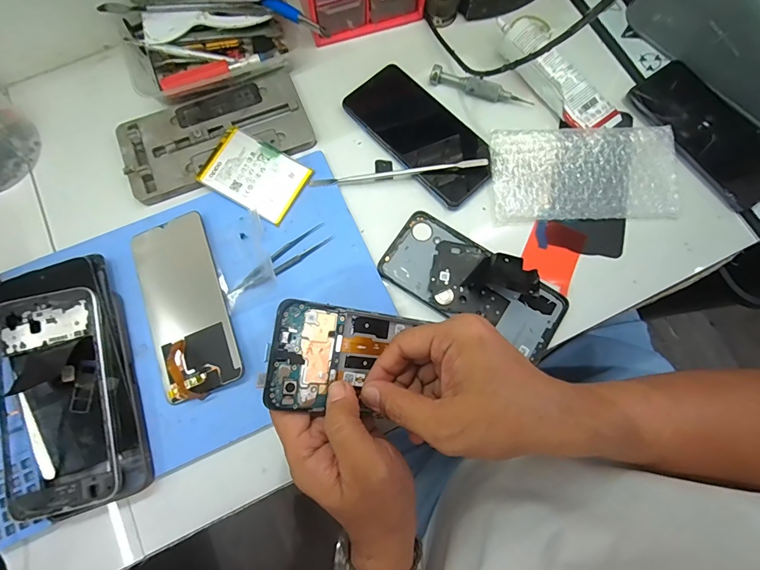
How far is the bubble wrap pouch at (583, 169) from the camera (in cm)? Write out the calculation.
Edges: (492, 176), (676, 172)
Physical size across the line of sight ≈ 17.6 cm
Size in pixels = sqrt((676 - 492)^2 + (176 - 172)^2) = 184 px
Focal length ≈ 390 px
Depth = focal length * physical size / size in pixels = 390 * 17.6 / 184 = 37.3 cm
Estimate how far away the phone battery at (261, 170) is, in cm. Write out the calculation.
Edges: (213, 151), (296, 197)
Physical size across the line of sight ≈ 9.0 cm
Size in pixels = sqrt((296 - 213)^2 + (197 - 151)^2) = 95 px
Depth = focal length * physical size / size in pixels = 390 * 9.0 / 95 = 36.9 cm
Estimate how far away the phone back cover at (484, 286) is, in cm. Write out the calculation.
Edges: (392, 240), (558, 326)
Physical size across the line of sight ≈ 16.8 cm
Size in pixels = sqrt((558 - 392)^2 + (326 - 240)^2) = 187 px
Depth = focal length * physical size / size in pixels = 390 * 16.8 / 187 = 35.0 cm
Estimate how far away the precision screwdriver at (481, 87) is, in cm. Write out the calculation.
Edges: (430, 72), (533, 105)
Physical size across the line of sight ≈ 11.0 cm
Size in pixels = sqrt((533 - 430)^2 + (105 - 72)^2) = 108 px
Depth = focal length * physical size / size in pixels = 390 * 11.0 / 108 = 39.7 cm
